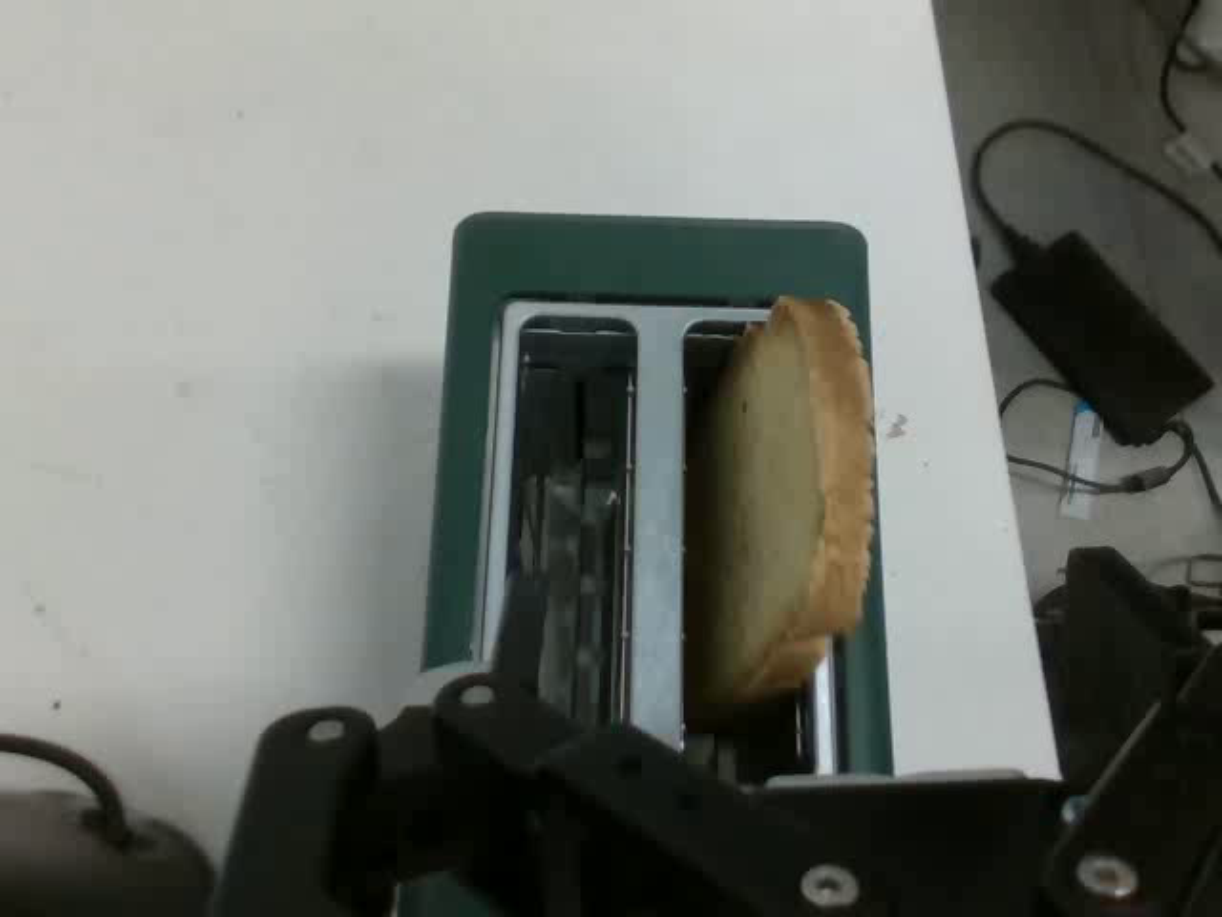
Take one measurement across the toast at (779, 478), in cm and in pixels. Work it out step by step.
Real size: about 10.6 cm
Endpoints: (779, 298), (779, 694)
Size in the image = 694 - 298 = 396 px
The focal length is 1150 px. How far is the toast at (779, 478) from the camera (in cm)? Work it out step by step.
Distance from the camera = focal length * real size / size in the image = 1150 * 10.6 / 396 = 30.8 cm
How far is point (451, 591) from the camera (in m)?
0.315
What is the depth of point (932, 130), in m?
0.571
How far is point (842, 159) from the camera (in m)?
0.563
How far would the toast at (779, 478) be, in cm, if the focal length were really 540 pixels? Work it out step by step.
Distance from the camera = focal length * real size / size in the image = 540 * 10.6 / 396 = 14.5 cm
